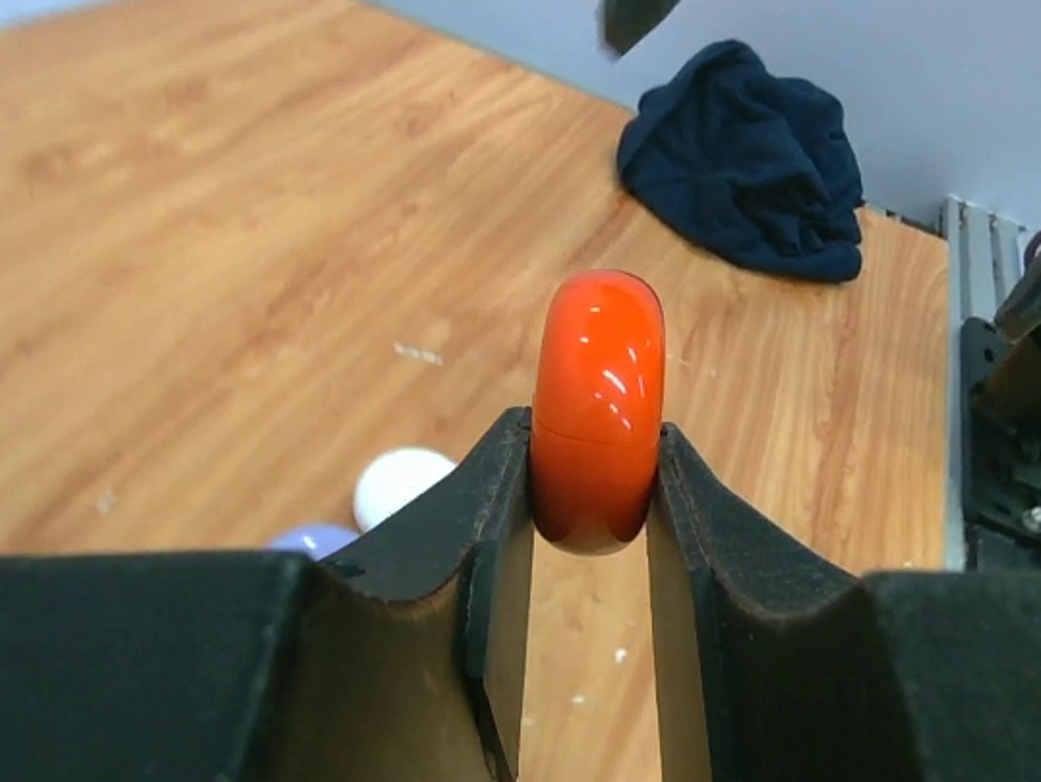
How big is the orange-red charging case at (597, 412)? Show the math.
True span ≈ 4.6 cm
Opposite edges: (588, 554), (607, 270)
Span in pixels = sqrt((607 - 588)^2 + (554 - 270)^2) = 285 px
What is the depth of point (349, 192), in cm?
49.5
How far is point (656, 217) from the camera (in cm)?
56.5
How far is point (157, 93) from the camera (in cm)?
52.6
